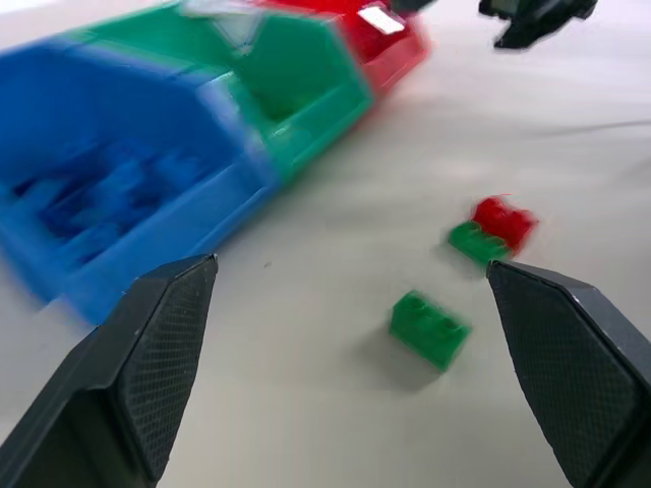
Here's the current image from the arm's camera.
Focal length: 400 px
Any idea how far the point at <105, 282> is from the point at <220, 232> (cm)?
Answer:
5.8 centimeters
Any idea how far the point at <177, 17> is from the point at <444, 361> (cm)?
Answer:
31.7 centimeters
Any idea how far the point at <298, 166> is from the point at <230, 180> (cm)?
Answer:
5.0 centimeters
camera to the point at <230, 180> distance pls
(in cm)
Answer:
20.7 centimeters
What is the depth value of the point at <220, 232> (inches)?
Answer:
8.0 inches
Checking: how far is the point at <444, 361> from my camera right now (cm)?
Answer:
17.5 centimeters
